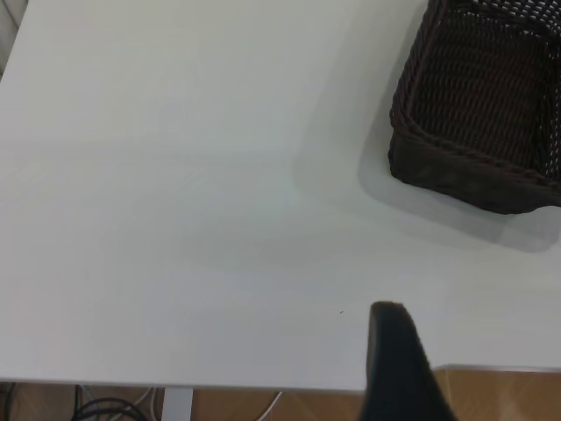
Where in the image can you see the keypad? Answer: I can't see the keypad here.
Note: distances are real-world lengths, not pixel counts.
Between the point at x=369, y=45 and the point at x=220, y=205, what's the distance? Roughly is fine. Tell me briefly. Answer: That's roughly 247 millimetres.
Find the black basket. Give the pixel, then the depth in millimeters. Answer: x=482, y=106, 540 millimetres
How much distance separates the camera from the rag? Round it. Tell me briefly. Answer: I can't find the rag in this picture.
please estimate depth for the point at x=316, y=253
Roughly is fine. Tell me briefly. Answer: The point at x=316, y=253 sits about 474 millimetres away.
